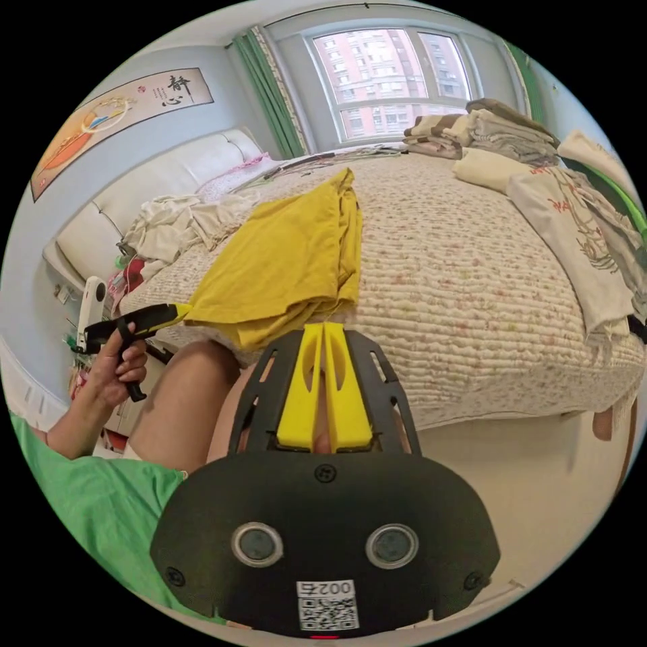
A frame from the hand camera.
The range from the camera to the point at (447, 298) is 7.1in.
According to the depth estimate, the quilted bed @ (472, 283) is 6.9in from the camera.
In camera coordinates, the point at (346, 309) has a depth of 8.3in.
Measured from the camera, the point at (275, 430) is 2.4in away.
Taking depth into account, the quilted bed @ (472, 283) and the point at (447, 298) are 1.5in apart.
